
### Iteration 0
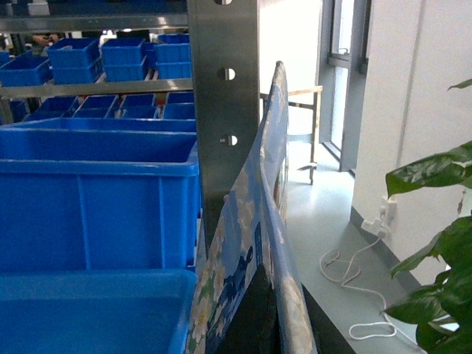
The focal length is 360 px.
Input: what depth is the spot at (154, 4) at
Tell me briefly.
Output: Approximately 90.0 centimetres.
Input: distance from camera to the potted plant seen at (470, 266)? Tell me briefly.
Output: Roughly 80.6 centimetres.

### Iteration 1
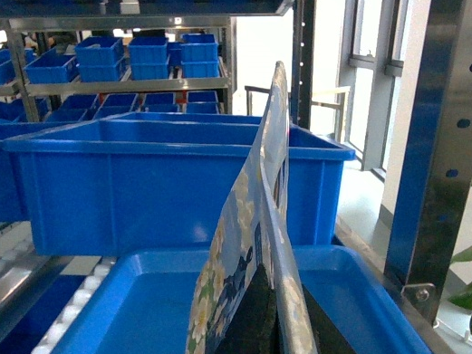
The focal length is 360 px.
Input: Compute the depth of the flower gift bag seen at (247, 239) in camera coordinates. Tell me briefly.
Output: Roughly 13.1 centimetres from the viewpoint.
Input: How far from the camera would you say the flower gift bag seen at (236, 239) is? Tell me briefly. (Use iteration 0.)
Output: It's 14.1 centimetres away.
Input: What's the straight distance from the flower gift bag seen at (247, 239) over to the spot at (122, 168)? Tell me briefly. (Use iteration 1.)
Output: Roughly 36.7 centimetres.

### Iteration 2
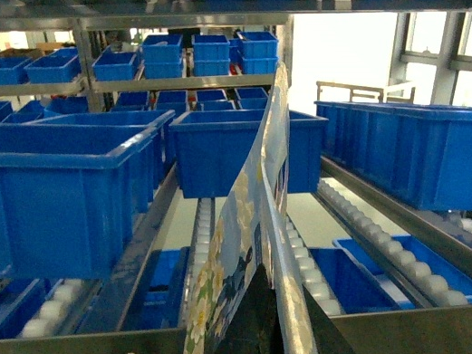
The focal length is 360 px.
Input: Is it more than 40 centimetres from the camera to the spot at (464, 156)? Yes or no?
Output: Yes
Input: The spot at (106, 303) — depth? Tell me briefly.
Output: 38.2 centimetres, roughly.
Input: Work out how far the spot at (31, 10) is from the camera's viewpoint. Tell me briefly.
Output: Roughly 98.5 centimetres from the viewpoint.
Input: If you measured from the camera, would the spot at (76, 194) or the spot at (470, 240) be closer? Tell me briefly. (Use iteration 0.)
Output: The spot at (76, 194), I think.
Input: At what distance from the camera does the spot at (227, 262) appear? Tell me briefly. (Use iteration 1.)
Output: That's 14.9 centimetres.

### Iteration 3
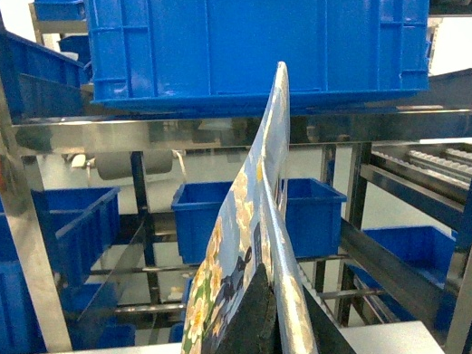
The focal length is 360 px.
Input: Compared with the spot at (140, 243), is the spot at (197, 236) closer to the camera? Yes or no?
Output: Yes
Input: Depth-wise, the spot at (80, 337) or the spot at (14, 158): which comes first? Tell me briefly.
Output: the spot at (14, 158)

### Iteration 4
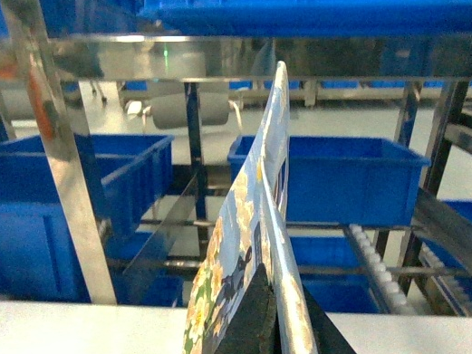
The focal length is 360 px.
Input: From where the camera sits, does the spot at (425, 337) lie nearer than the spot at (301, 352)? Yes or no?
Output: No
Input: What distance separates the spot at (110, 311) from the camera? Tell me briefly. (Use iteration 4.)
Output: It's roughly 47.9 centimetres from the lens.
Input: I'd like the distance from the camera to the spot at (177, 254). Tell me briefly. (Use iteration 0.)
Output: That's 47.3 centimetres.
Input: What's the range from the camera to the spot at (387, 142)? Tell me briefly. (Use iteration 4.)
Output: The spot at (387, 142) sits about 101.2 centimetres away.
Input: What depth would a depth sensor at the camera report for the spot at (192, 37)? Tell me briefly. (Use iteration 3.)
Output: It's about 41.6 centimetres away.
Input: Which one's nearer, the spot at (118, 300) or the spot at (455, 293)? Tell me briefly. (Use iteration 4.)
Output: The nearer one is the spot at (118, 300).
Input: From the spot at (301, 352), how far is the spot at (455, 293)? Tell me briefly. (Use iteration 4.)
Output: roughly 121.8 centimetres
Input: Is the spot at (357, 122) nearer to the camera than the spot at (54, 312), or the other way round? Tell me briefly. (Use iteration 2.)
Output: Looks like the spot at (54, 312).
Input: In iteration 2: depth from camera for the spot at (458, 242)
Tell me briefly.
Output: 47.0 centimetres.
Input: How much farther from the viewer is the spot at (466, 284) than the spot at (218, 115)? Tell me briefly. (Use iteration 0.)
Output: Roughly 52.0 centimetres farther from the camera.
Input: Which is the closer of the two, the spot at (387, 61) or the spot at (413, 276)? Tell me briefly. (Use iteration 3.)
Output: The spot at (387, 61), it seems.
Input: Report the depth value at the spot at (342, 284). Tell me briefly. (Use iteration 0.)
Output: I'd estimate 168.4 centimetres.
